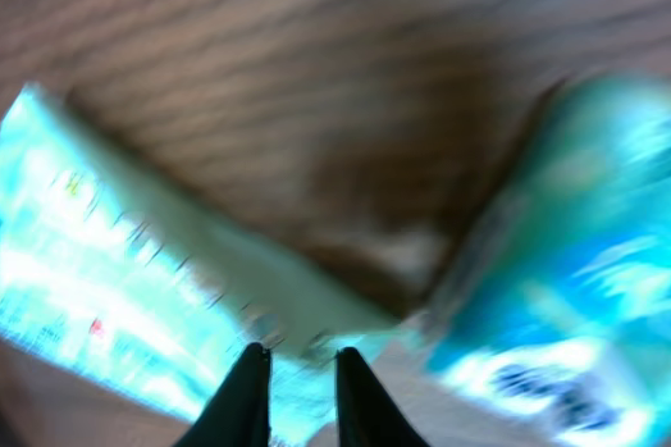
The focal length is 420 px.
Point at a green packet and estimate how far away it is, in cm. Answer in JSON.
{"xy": [127, 286], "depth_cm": 11.1}
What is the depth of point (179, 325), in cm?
11.1
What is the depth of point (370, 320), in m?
0.114
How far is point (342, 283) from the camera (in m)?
0.124
